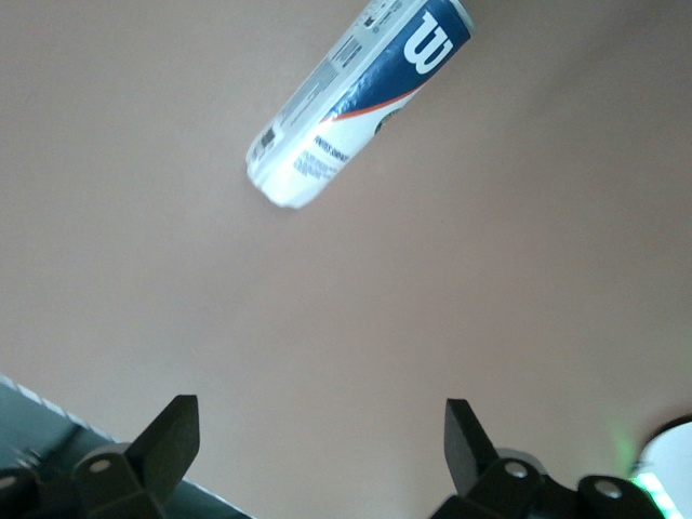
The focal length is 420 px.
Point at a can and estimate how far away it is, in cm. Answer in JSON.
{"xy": [400, 40], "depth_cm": 29.7}
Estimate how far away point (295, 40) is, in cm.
36.8
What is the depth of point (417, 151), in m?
0.408
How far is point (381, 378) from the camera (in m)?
0.563
